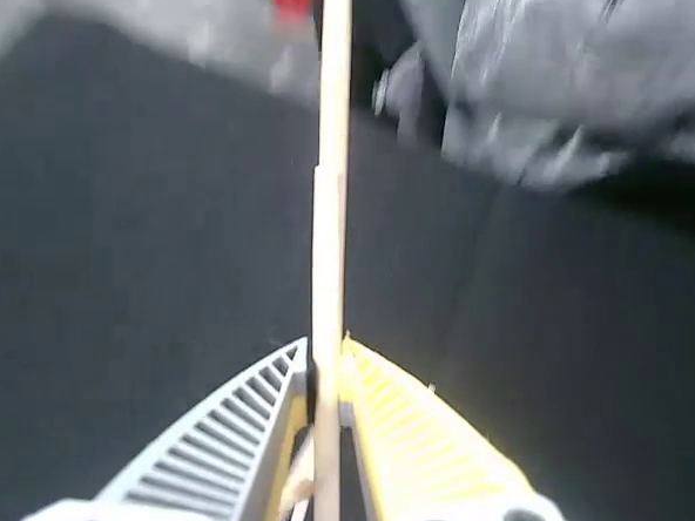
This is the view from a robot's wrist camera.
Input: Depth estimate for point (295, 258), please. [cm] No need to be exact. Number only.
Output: 35
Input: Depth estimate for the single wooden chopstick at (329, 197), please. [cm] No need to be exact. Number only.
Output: 13
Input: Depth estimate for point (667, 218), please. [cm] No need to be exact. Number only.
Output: 38
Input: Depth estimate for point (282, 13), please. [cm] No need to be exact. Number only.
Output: 138
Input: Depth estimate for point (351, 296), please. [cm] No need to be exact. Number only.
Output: 34
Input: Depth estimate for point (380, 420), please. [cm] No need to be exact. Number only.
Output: 10
